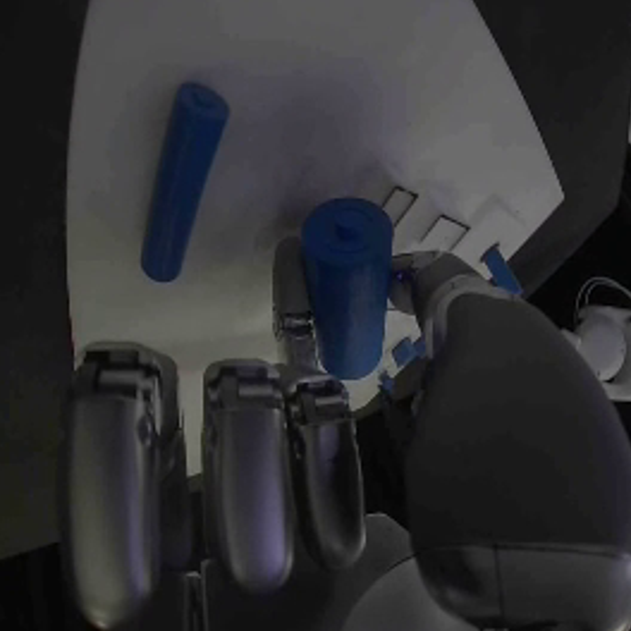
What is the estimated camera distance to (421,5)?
85 mm

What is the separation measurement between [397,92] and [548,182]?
211 millimetres

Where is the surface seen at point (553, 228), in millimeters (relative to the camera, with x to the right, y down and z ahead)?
(307, -96, 340)

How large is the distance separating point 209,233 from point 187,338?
0.179 ft

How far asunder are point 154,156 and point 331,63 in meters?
0.059

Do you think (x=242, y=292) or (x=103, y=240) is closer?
(x=103, y=240)

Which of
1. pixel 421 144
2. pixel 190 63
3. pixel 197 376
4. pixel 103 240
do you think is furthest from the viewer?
pixel 197 376

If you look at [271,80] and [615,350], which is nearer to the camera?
[271,80]

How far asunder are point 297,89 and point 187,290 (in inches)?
3.11

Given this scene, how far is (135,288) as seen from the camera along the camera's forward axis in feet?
0.386

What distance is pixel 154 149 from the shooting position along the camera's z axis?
0.086m

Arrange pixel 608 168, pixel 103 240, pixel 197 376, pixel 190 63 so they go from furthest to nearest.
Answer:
pixel 608 168, pixel 197 376, pixel 103 240, pixel 190 63

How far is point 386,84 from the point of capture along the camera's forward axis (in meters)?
0.104

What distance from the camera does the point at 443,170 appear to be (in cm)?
15.5

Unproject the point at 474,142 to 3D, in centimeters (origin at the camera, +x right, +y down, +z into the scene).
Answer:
(8.2, -7.5, 14.8)

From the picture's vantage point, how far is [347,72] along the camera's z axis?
0.096m

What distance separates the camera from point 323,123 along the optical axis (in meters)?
0.107

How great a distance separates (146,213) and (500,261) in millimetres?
255

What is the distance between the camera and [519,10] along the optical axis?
0.315 ft

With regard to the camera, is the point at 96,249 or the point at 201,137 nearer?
the point at 201,137

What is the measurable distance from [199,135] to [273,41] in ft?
0.101

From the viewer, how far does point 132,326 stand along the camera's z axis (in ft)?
0.428

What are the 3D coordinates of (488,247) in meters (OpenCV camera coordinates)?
(0.147, -0.048, 0.246)
